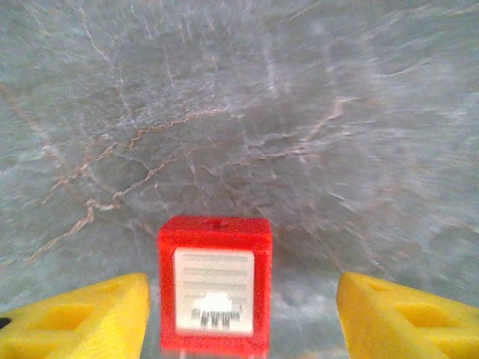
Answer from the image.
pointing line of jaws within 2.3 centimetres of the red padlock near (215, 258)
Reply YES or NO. YES
